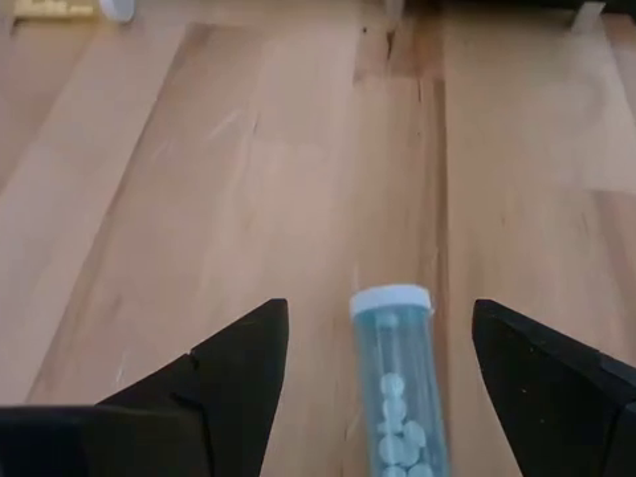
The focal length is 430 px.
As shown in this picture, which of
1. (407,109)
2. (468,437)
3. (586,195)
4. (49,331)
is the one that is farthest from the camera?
(407,109)

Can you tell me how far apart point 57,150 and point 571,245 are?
225mm

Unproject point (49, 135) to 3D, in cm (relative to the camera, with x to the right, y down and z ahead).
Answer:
(-12.2, -4.7, 20.3)

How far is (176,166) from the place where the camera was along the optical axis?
19.3cm

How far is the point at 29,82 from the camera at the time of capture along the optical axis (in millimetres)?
221

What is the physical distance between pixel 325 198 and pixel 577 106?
0.448 feet

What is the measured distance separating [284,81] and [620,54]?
0.18 meters

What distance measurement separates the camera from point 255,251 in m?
0.17

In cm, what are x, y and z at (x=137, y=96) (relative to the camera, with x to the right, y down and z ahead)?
(-8.8, -6.9, 21.5)

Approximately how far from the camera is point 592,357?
7.0 centimetres

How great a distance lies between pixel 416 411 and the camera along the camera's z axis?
0.410 ft

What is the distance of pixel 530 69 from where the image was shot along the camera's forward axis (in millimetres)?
218

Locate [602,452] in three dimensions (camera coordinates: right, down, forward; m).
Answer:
(0.041, 0.031, 0.059)

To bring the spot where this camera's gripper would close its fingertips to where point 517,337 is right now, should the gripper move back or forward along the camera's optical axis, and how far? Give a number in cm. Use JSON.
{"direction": "back", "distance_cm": 2.7}

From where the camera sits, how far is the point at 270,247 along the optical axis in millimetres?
171

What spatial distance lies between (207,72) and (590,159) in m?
0.19

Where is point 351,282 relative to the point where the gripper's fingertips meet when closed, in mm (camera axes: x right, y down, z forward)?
(-5, -2, 55)

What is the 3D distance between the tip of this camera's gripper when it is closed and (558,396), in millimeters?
46

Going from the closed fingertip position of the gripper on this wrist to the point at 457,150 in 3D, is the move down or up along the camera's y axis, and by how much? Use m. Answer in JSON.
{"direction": "up", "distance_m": 0.059}

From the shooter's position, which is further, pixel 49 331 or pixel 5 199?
pixel 5 199

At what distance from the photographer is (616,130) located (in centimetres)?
19.7

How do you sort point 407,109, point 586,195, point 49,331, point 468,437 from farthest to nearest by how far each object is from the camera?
1. point 407,109
2. point 586,195
3. point 49,331
4. point 468,437

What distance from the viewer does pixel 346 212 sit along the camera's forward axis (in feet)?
0.58

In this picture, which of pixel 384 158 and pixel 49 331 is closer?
pixel 49 331

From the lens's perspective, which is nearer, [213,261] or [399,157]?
[213,261]

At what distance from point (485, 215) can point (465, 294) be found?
1.50 inches

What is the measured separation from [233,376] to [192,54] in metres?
0.20
